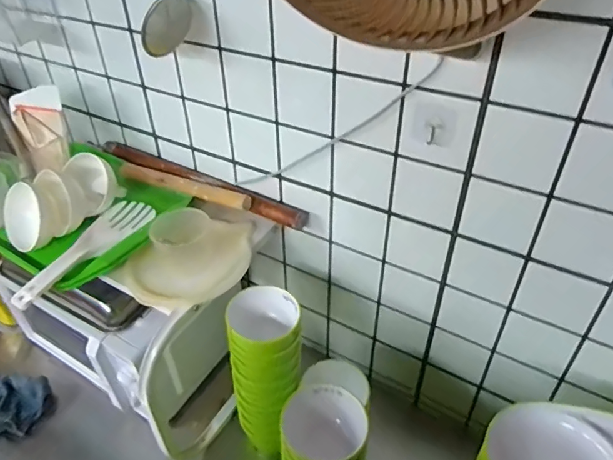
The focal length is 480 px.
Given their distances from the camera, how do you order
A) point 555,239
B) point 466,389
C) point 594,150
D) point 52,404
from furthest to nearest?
1. point 52,404
2. point 466,389
3. point 555,239
4. point 594,150

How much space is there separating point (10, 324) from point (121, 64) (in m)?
0.644

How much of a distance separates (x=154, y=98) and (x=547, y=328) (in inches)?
31.05

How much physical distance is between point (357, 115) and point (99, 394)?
778mm

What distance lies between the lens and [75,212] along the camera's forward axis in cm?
82.2

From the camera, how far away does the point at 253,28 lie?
699mm

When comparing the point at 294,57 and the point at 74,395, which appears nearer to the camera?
the point at 294,57

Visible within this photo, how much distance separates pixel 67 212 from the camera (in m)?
0.816

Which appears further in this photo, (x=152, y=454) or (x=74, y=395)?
(x=74, y=395)

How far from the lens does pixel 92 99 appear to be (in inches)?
40.55

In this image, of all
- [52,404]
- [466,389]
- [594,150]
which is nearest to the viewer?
[594,150]

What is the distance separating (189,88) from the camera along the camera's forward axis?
0.854 metres

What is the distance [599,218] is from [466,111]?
8.01 inches

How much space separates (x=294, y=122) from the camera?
75.8 cm

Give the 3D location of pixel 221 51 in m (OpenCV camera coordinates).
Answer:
(-0.135, -0.282, 0.760)

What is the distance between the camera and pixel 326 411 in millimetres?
648

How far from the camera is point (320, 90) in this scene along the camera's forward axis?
2.283 ft

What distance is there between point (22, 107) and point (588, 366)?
1078 mm

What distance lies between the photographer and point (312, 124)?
2.409 feet

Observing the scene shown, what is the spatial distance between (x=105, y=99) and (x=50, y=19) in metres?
0.175

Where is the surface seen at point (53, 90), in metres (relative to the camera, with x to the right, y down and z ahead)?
(-0.479, -0.264, 0.897)

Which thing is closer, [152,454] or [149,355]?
[149,355]

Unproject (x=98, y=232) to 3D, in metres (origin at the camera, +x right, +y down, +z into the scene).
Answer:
(-0.357, 0.004, 0.816)
